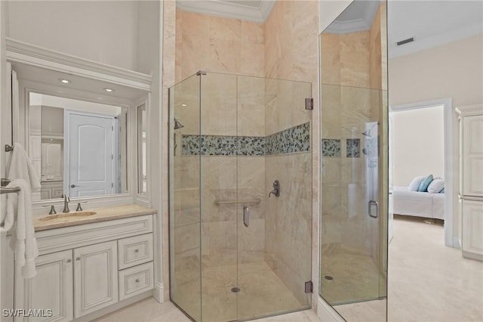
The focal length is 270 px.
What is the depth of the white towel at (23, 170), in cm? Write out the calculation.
Edge pixels: (14, 143), (39, 190)
Physical size ≈ 31.9 cm
Size in pixels = √((39 − 14)² + (190 − 143)²) = 53 px
Depth = focal length × physical size ÷ size in pixels = 270 × 31.9 ÷ 53 = 162.5 cm
